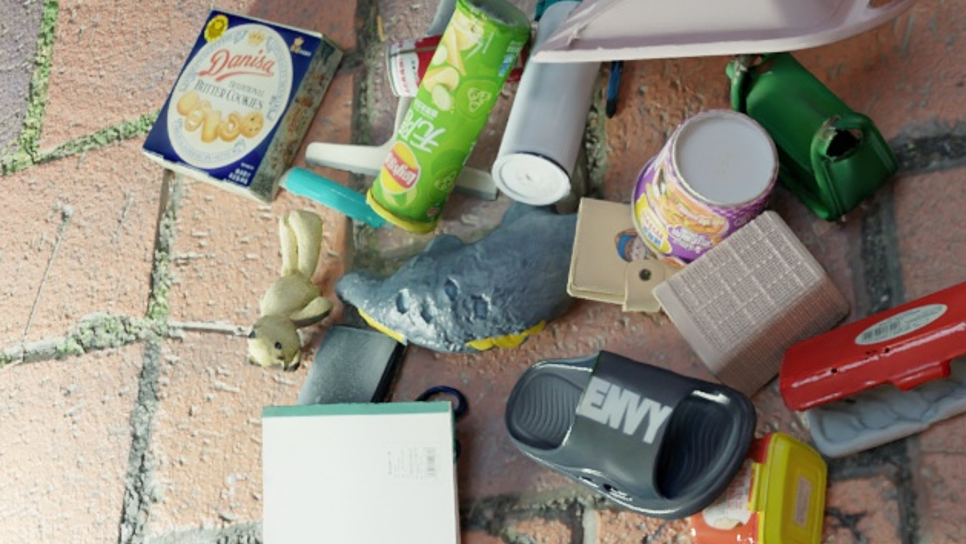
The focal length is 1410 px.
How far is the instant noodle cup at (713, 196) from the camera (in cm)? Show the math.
Edges: (638, 236), (768, 133)
Physical size ~ 12.9 cm
Size in pixels = sqrt((768 - 638)**2 + (236 - 133)**2) = 166 px
Depth = focal length * physical size / size in pixels = 1410 * 12.9 / 166 = 109.6 cm
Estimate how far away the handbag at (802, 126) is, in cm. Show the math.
Edges: (733, 59), (872, 196)
Physical size ~ 15.0 cm
Size in pixels = sqrt((872 - 733)**2 + (196 - 59)**2) = 195 px
Depth = focal length * physical size / size in pixels = 1410 * 15.0 / 195 = 108.5 cm
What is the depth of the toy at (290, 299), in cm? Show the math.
Edges: (317, 213), (276, 369)
Physical size ~ 15.4 cm
Size in pixels = sqrt((317 - 276)**2 + (369 - 213)**2) = 161 px
Depth = focal length * physical size / size in pixels = 1410 * 15.4 / 161 = 134.9 cm
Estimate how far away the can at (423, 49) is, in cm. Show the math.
Edges: (387, 70), (527, 51)
Physical size ~ 13.1 cm
Size in pixels = sqrt((527 - 387)**2 + (70 - 51)**2) = 141 px
Depth = focal length * physical size / size in pixels = 1410 * 13.1 / 141 = 131.0 cm
